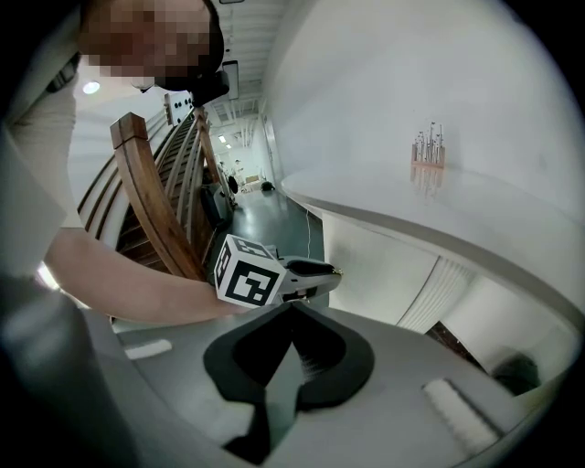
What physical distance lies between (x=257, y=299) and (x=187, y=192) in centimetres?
150.9

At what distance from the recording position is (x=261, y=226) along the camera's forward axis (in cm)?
197.3

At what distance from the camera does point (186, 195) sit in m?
1.10

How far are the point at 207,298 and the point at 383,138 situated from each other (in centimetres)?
88.0

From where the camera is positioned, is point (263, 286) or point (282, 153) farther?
point (282, 153)

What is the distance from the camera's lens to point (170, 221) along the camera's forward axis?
64.9cm

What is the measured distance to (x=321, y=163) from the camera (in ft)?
3.90

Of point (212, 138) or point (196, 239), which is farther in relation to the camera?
point (212, 138)

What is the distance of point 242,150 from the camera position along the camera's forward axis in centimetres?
435.6

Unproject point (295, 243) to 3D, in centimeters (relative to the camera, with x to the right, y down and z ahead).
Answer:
(2.9, 10.2, 145.8)

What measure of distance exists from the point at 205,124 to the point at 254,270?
119.95 inches

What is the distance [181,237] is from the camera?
73.8 cm

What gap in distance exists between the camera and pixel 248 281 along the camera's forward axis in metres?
0.15

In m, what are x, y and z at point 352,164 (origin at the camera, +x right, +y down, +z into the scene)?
(0.396, -0.468, 0.819)

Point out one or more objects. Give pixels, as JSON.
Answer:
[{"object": "wooden chair", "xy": [156, 202]}]

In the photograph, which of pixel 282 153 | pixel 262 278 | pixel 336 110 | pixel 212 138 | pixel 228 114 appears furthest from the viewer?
pixel 212 138

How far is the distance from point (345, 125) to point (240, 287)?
3.432 feet

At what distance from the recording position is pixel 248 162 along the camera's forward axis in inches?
178.72
